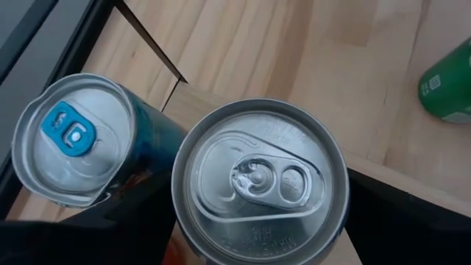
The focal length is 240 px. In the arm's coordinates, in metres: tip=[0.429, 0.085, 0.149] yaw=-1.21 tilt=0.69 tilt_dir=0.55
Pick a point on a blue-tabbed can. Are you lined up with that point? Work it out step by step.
Blue-tabbed can: pixel (73, 138)
Going straight down, the gripper lands at: (259, 176)
Error right in the image ≈ -0.065 m
Error up in the image ≈ 0.009 m
Image right, in the arm's axes = (cos(yaw), sin(yaw)) = (cos(-1.21), sin(-1.21)) = (0.353, -0.936)
Image up, in the arm's axes = (-sin(yaw), cos(yaw)) = (0.936, 0.353)
Move = error right × image right + error up × image up = -0.065 × (0.353, -0.936) + 0.009 × (0.936, 0.353) = (-0.015, 0.064) m
New position = tip + move = (0.429, 0.085) + (-0.015, 0.064) = (0.414, 0.149) m
Length of the move = √((-0.015)² + 0.064²) = 0.066 m
Lined up (within 0.02 m)? 0.066 ≥ 0.02, so no
